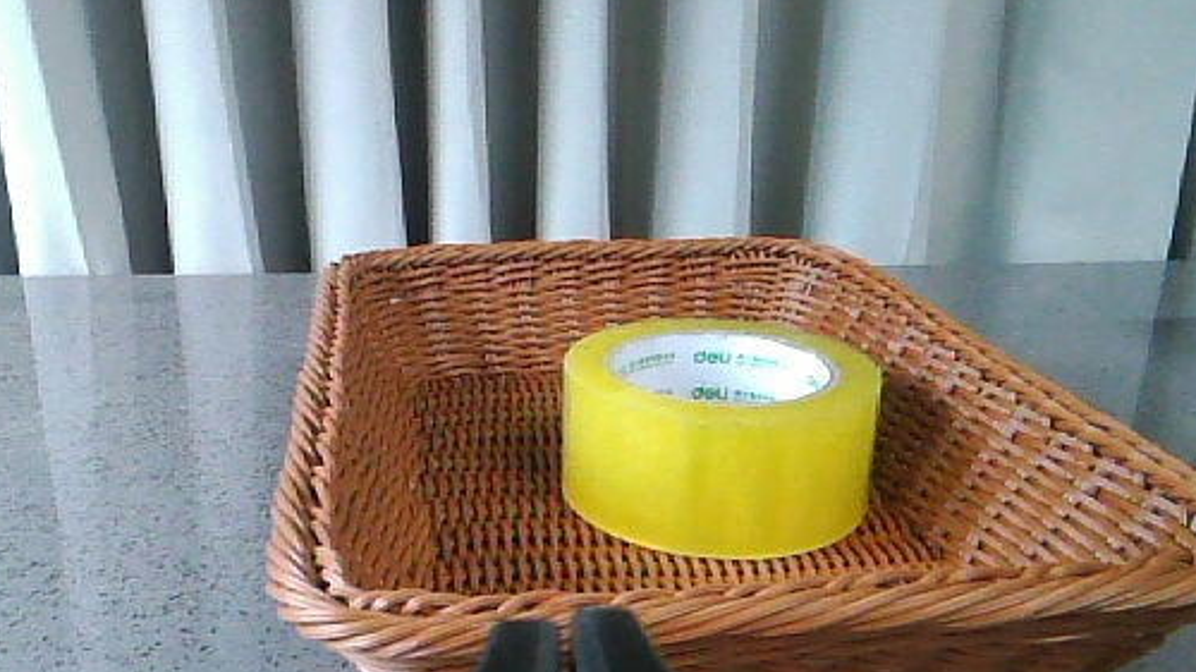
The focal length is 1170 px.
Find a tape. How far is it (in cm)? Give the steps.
Location: (718, 436)
Endpoints: (566, 435), (872, 441)
Span in pixels = sqrt((872 - 566)^2 + (441 - 435)^2) = 306 px
Physical span: about 10.3 cm
Distance from the camera = focal length * physical span / span in pixels = 1170 * 10.3 / 306 = 39.4 cm
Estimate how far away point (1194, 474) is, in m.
0.315
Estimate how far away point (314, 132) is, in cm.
74.3
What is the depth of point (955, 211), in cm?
79.5
